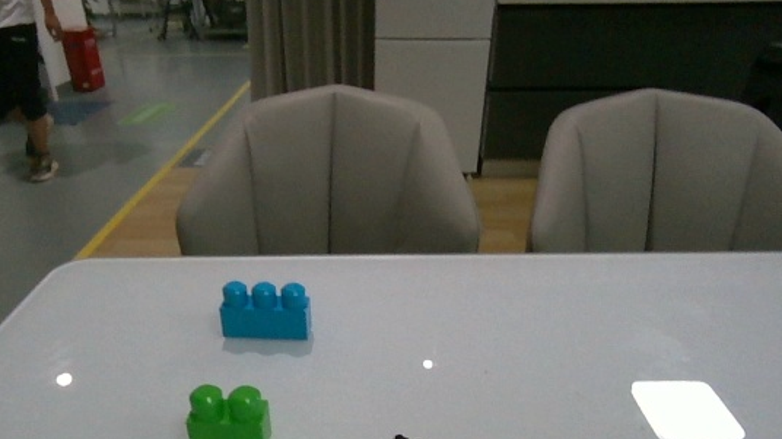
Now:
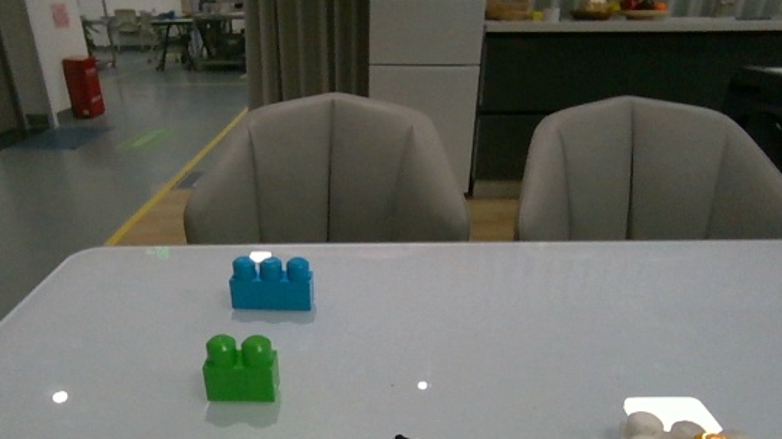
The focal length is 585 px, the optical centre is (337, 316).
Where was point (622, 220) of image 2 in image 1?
[642, 226]
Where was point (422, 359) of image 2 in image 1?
[427, 398]
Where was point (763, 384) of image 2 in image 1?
out of view
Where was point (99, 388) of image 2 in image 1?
[78, 437]
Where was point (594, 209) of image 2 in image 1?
[613, 213]
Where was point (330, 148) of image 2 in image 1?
[331, 146]
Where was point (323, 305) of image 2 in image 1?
[321, 331]
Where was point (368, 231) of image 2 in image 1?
[371, 234]
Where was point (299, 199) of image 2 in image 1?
[299, 200]
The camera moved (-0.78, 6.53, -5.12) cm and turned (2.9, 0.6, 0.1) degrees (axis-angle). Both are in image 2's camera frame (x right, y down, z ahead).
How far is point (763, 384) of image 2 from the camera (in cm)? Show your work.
In image 1: out of view, so can't triangulate
Depth ~ 55.2 cm
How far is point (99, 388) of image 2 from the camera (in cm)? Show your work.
In image 1: (78, 437)
Lens distortion: small
Without the rotation = (78, 437) rotated by (-2.9, -0.6, -0.1) degrees = (68, 469)
Disparity in y = 469 - 388 = 81 px
Pixels from centre = 469 - 316 = 153 px
Depth = (focal length * move down - pixels from centre * move ahead) / disparity = (585 * 6.53 - 153 * (-5.12)) / 81 = (3820.05 - (-783.36)) / 81 = 4603.41 / 81 = 56.8 cm
